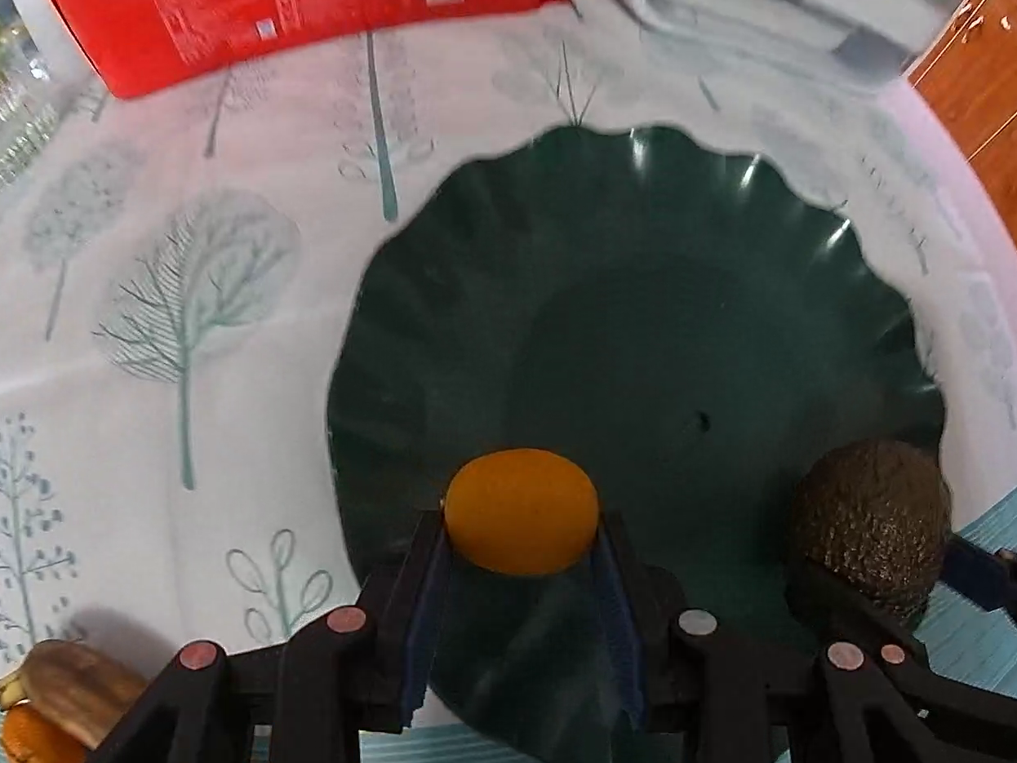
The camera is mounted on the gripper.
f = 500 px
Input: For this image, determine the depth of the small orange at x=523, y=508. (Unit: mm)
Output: Close to 111 millimeters.
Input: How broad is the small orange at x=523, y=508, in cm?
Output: 3.5 centimeters, roughly.
